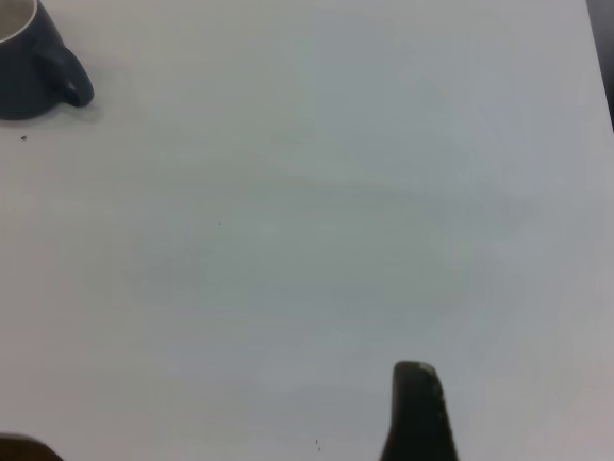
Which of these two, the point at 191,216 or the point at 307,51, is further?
the point at 307,51

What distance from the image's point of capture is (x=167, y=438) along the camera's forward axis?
44.5 cm

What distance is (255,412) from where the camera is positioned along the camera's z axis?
1.492ft

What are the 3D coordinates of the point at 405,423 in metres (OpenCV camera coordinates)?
(0.016, 0.031, 0.103)

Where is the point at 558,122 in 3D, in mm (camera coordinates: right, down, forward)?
(225, -97, 584)

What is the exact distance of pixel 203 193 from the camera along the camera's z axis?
0.538 metres

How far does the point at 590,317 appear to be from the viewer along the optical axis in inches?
19.48

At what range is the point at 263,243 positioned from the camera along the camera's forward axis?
0.518 m

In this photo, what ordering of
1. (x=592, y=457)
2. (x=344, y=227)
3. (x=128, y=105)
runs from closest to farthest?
(x=592, y=457)
(x=344, y=227)
(x=128, y=105)

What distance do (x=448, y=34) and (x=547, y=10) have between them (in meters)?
0.109

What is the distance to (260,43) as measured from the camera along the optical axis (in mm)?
618

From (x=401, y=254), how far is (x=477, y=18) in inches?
10.88

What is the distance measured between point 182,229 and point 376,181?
0.545ft

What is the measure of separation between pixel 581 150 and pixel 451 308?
0.649 feet

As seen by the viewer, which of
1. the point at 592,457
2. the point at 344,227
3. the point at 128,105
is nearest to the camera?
the point at 592,457

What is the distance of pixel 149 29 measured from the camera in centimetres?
62.1

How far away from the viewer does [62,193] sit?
535mm

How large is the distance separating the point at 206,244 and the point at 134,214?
0.065m

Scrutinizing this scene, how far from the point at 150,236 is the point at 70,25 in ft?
0.807

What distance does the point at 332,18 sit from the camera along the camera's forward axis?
63.6 cm

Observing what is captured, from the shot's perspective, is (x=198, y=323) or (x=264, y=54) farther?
(x=264, y=54)

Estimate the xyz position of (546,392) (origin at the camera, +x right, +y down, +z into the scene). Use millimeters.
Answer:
(171, 116, 466)
